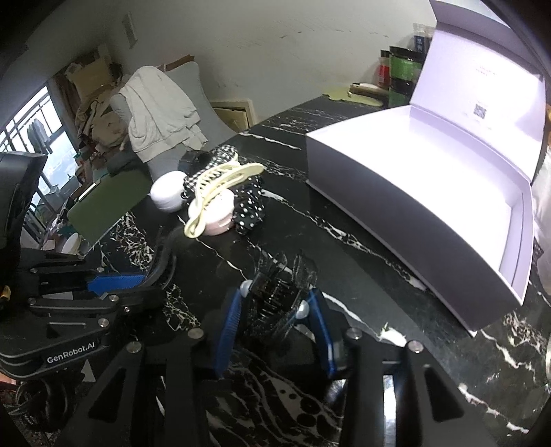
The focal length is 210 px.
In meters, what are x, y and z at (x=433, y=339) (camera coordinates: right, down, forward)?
(0.113, 0.072, 0.106)

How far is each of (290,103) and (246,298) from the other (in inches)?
30.67

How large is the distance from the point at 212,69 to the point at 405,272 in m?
1.142

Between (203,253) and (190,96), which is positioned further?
(190,96)

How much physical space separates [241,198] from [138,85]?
2.890 ft

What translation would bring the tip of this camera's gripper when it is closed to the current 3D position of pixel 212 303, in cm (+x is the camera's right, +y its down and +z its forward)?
(-4.9, 1.4, 2.5)

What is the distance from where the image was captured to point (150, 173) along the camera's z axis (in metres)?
0.731

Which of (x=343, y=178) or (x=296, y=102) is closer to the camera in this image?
(x=343, y=178)

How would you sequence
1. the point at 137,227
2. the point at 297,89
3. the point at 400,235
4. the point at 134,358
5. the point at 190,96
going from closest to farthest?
the point at 134,358, the point at 400,235, the point at 137,227, the point at 297,89, the point at 190,96

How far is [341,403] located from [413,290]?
0.097 m

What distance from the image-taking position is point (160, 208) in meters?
0.214

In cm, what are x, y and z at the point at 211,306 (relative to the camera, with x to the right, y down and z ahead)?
(-4.8, 5.3, 15.2)

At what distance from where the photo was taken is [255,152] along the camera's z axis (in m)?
0.286

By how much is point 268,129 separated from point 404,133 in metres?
0.231

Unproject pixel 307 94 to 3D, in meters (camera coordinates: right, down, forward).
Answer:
(0.114, -0.497, 0.602)

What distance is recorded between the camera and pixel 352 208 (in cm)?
17.9

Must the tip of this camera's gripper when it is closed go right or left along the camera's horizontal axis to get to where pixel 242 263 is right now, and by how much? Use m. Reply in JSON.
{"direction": "left", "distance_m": 0.027}

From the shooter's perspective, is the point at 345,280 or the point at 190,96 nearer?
the point at 345,280

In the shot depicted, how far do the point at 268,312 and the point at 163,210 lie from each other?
0.175 meters

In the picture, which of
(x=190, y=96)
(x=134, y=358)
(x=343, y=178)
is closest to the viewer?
(x=134, y=358)

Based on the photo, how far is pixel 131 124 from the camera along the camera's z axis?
1.934 feet

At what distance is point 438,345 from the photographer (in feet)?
0.334

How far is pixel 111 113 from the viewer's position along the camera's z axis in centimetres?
129.3

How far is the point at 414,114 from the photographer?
23.2 centimetres

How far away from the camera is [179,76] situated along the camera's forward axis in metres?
0.676

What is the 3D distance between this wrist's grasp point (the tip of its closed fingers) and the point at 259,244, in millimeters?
63

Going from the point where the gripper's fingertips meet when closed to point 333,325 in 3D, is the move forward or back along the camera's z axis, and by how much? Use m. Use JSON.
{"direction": "back", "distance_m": 0.046}
